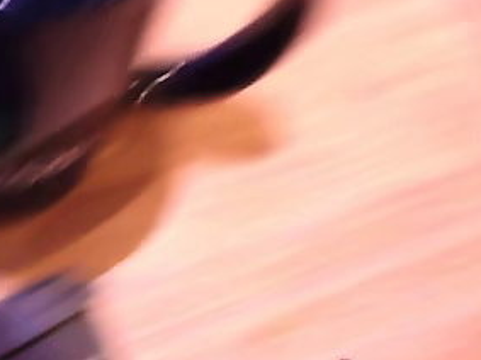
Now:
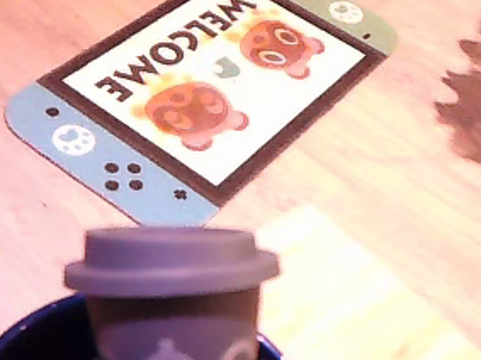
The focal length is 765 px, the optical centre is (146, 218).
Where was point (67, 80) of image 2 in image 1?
out of view
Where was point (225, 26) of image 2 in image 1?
out of view
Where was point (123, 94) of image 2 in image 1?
out of view
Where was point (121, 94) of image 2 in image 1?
out of view
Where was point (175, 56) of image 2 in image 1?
out of view
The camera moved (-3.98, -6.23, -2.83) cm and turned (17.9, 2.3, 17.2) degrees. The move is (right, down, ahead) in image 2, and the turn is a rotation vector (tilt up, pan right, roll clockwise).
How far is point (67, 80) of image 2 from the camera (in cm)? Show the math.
In image 1: out of view, so can't triangulate
Estimated depth ≈ 140.8 cm
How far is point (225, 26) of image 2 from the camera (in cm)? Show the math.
In image 1: out of view, so can't triangulate
Estimated depth ≈ 157.7 cm
